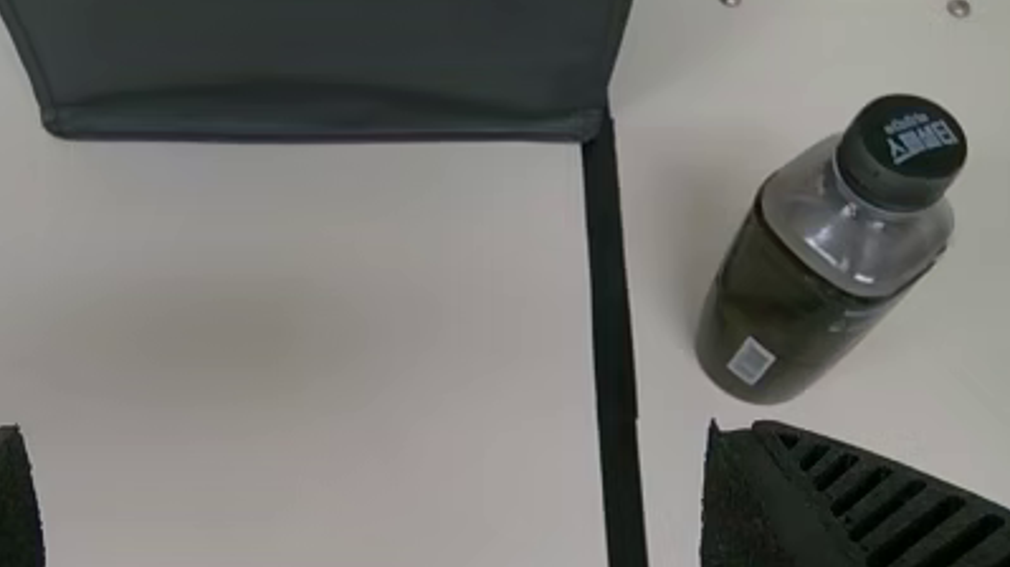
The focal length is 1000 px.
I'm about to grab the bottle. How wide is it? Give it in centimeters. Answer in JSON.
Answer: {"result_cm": 6.9}
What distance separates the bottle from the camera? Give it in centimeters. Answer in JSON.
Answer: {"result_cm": 36.8}
